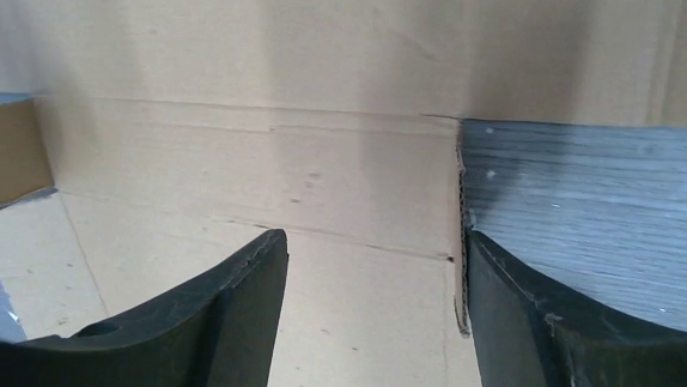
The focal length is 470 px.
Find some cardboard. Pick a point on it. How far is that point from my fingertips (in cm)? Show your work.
Where the fingertips would meet: pixel (369, 236), depth ≈ 14.9 cm
Cardboard: pixel (25, 171), depth ≈ 28.2 cm
Forward = object depth - fingertip depth = 28.2 - 14.9 = 13.3 cm
Right of the fingertips ≈ -21.0 cm
Down from the fingertips ≈ -2.3 cm
Total distance = √(forward² + right² + down²) = √(13.3² + (-21.0)² + (-2.3)²) = 25.0 cm
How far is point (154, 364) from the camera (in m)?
0.064
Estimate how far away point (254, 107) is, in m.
0.211
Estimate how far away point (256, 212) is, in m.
0.237
